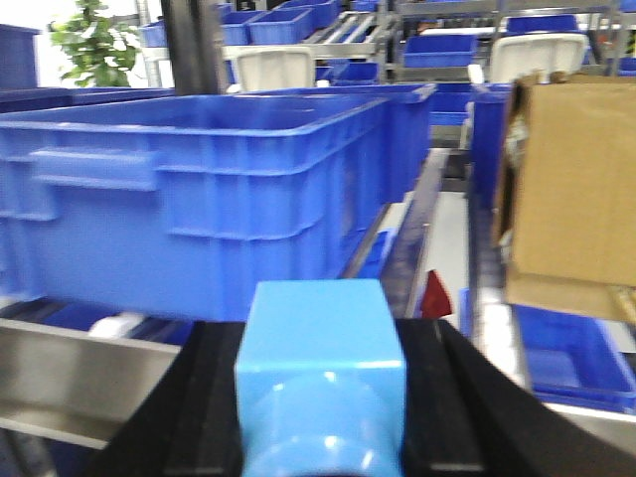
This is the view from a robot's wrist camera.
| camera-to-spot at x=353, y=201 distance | 22 inches. |
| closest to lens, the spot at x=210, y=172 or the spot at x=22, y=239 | The spot at x=210, y=172. |
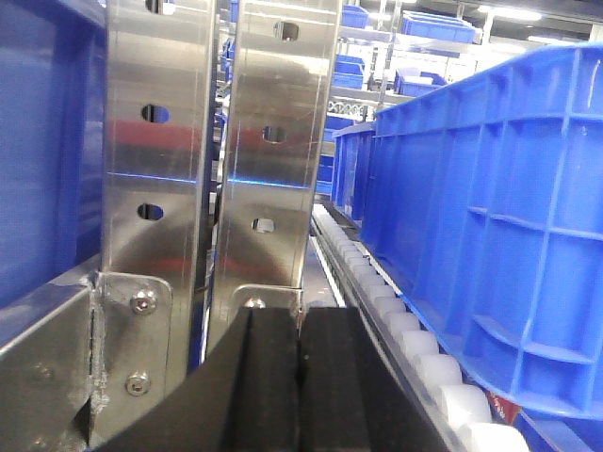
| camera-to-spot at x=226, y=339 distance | 4 inches. |
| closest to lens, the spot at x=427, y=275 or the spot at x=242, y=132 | The spot at x=242, y=132. |
